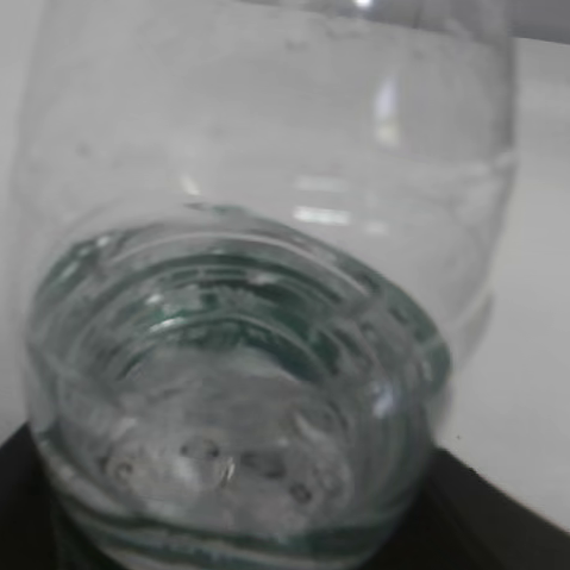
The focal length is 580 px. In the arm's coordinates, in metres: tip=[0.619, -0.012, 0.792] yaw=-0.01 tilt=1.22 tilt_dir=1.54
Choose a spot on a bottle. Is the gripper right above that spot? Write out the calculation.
Bottle: pixel (262, 238)
Spot straight below the gripper: (200, 560)
Error right in the picture ≈ 0.027 m
Error up in the picture ≈ 0.145 m
Picture right, in the arm's axes = (cos(yaw), sin(yaw)) = (cos(-0.01), sin(-0.01)) = (1.000, -0.010)
Picture up, in the arm's axes = (-sin(yaw), cos(yaw)) = (0.010, 1.000)
Move = error right · picture right + error up · picture up = 0.027 · (1.000, -0.010) + 0.145 · (0.010, 1.000) = (0.028, 0.145) m
Goal = tip + move = (0.619, -0.012) + (0.028, 0.145) = (0.647, 0.133) m
Length of the move = √(0.028² + 0.145²) = 0.148 m
Lined up (within 0.02 m)? 0.148 ≥ 0.02, so no
